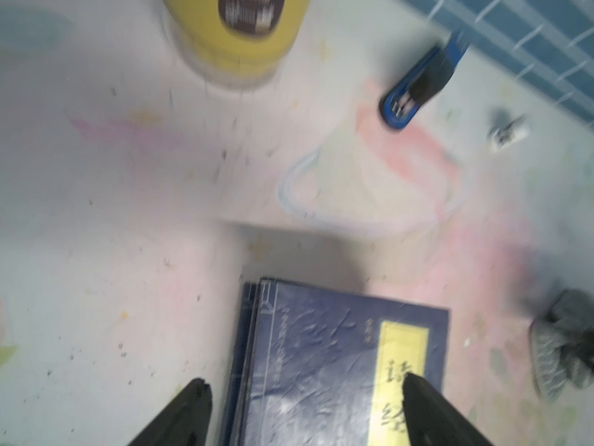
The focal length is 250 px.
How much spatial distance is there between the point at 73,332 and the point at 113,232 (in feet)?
0.23

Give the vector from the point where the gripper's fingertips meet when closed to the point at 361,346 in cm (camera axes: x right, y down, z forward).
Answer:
(4.3, 2.9, 8.5)

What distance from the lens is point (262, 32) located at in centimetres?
17.8

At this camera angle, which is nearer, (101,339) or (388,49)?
(101,339)

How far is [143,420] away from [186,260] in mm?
113

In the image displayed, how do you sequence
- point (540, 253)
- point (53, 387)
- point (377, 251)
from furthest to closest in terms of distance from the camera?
point (540, 253)
point (377, 251)
point (53, 387)

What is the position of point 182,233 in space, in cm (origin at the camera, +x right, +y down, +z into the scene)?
(-9.4, 0.9, 20.9)

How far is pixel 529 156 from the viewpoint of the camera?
1.294 ft

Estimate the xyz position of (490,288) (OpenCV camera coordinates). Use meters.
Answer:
(0.264, 0.084, 0.324)

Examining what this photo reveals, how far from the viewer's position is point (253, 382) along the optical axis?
6.20 inches

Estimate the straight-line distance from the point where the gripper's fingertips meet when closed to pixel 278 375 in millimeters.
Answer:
82

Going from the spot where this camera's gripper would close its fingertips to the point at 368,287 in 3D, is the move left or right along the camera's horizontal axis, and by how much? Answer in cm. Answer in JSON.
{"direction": "right", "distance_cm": 7.3}

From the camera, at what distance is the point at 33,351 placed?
0.17m

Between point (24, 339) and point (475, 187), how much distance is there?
476mm

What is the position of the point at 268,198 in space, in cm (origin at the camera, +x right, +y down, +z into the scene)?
(-2.6, -2.1, 23.8)

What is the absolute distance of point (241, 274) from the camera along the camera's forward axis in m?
0.22

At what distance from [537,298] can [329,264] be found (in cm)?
35.6

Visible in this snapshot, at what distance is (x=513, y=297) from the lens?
338 millimetres

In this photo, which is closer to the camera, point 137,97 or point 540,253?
point 137,97

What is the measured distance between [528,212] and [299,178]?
1.248 ft

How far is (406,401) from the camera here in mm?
84

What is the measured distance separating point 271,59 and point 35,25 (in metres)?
0.17

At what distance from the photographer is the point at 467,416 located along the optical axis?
282mm

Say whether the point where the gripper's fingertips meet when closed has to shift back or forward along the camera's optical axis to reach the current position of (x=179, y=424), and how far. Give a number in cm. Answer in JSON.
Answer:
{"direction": "back", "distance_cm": 2.4}

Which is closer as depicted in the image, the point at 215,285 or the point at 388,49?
the point at 215,285

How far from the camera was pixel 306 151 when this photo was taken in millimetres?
258

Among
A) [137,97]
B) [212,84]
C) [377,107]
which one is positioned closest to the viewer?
[137,97]
